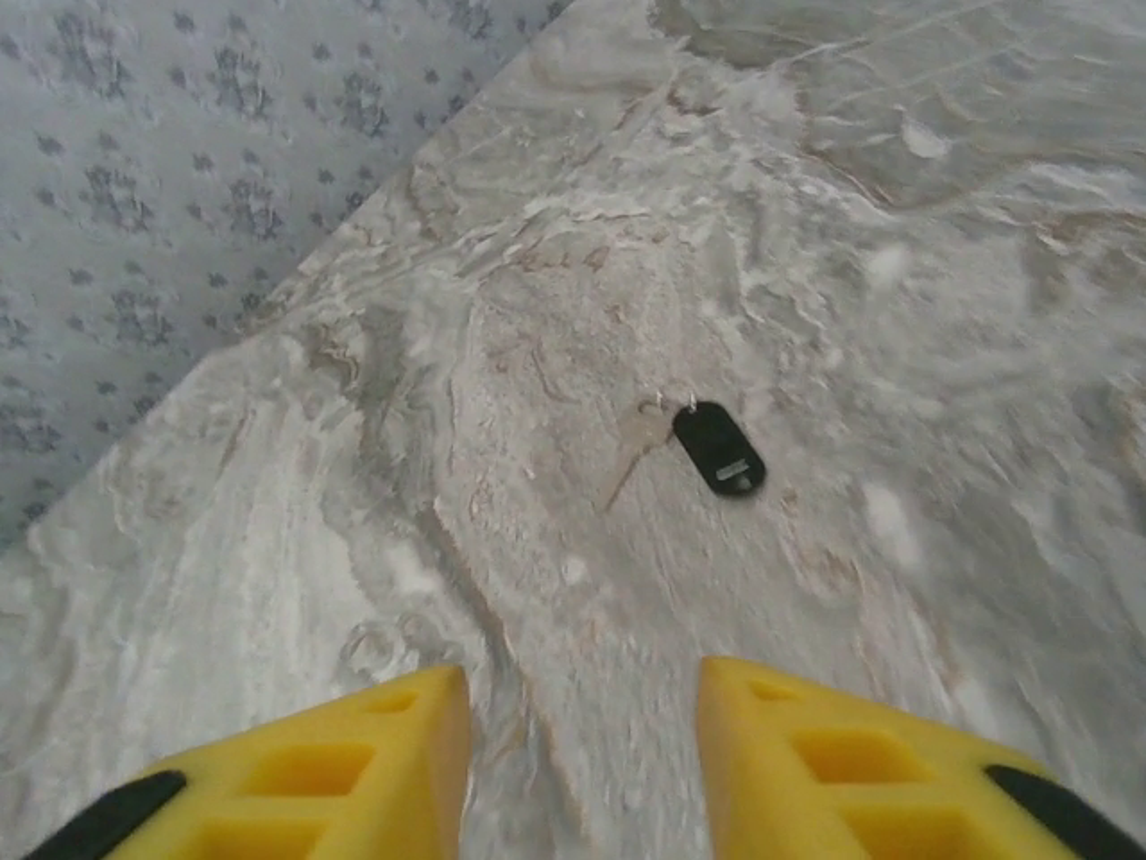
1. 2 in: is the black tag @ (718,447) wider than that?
No.
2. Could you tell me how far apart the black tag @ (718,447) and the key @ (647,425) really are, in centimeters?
3.6 cm.
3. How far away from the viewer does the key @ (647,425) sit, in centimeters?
28.8 cm.
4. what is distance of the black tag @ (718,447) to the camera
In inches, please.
10.4 in.
